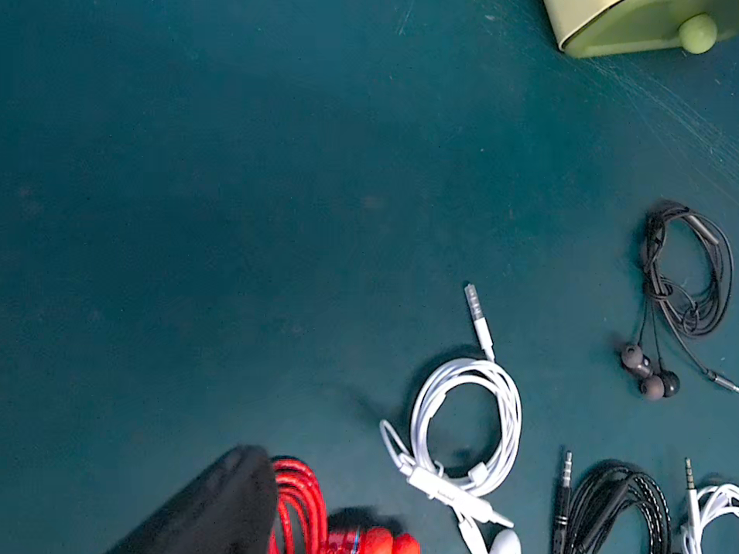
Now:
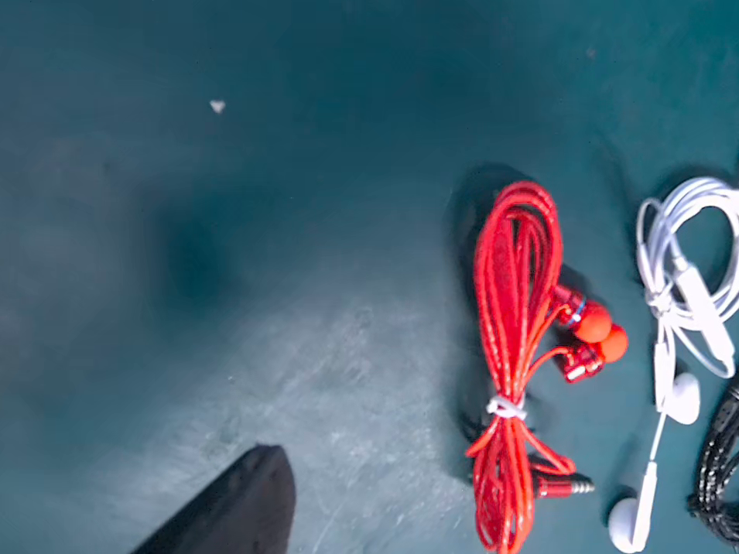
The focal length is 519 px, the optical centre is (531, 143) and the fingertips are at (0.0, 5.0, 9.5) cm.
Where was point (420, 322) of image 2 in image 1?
out of view
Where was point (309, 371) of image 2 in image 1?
out of view
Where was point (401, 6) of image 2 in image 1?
[101, 391]
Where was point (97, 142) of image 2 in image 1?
out of view
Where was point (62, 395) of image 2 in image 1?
out of view
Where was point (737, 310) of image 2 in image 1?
[513, 463]
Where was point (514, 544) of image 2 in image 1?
out of view
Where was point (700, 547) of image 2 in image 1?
out of view
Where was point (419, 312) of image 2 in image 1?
out of view
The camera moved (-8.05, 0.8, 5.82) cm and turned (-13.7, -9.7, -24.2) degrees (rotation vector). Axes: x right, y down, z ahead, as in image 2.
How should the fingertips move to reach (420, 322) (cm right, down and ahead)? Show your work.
Same point in image 1: out of view, so can't triangulate
Estimated depth ≈ 14.3 cm
Right of the camera ≈ -3.0 cm
Down from the camera ≈ 4.6 cm
From the fingertips = (right, down, depth) − fingertips = (-3.0, 4.6, 14.3) − (0.0, 5.0, 9.5) = (-3.0, -0.4, 4.8) cm
Between the fingers? no
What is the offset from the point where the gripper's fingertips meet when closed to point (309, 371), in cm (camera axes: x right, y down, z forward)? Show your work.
Same point in image 1: out of view, so can't triangulate
Estimated depth ≈ 13.1 cm
Right of the camera ≈ -5.6 cm
Down from the camera ≈ 5.3 cm
From the fingertips = (right, down, depth) − fingertips = (-5.6, 5.3, 13.1) − (0.0, 5.0, 9.5) = (-5.6, 0.3, 3.6) cm
Between the fingers? no
